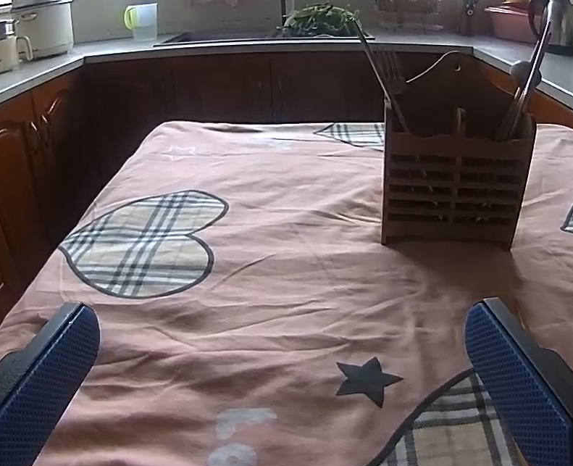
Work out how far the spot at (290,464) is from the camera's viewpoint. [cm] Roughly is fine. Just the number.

24

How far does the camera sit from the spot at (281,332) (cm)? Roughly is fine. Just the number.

33

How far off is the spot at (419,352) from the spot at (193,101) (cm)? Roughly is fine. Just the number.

138

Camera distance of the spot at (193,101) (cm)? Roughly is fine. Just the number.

150

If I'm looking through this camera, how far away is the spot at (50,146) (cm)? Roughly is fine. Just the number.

129

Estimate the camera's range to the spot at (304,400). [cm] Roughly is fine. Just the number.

28

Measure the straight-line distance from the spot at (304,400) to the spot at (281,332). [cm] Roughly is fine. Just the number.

7

